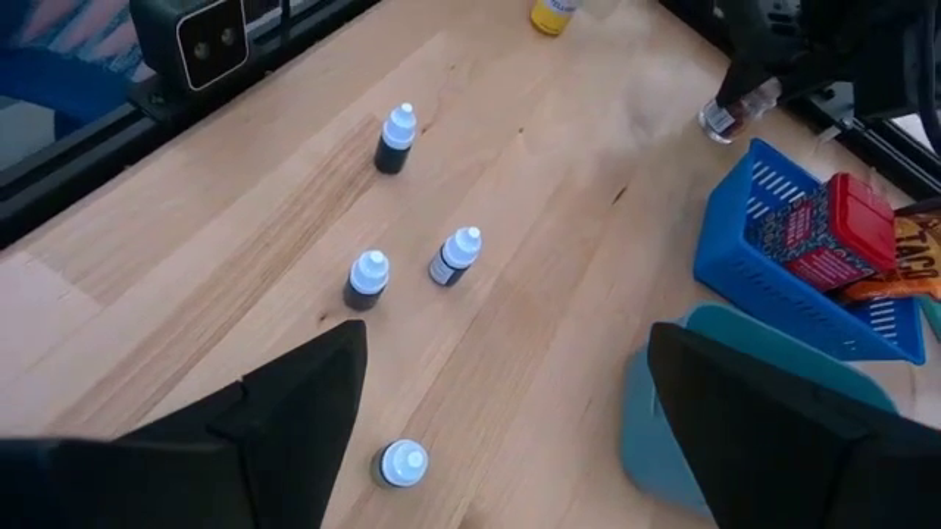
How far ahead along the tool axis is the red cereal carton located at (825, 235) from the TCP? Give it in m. That'd be 0.182 m.
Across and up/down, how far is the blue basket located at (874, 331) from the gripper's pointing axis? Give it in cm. To center the blue basket located at (874, 331) on the tool axis, the gripper moves 24.5 cm to the right and 9.0 cm down.
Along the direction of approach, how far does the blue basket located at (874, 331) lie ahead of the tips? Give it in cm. The blue basket located at (874, 331): 16.8 cm.
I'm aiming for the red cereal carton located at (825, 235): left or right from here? Looks like right.
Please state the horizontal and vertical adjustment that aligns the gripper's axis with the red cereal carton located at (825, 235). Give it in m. Move the gripper 0.209 m to the right and 0.032 m down.
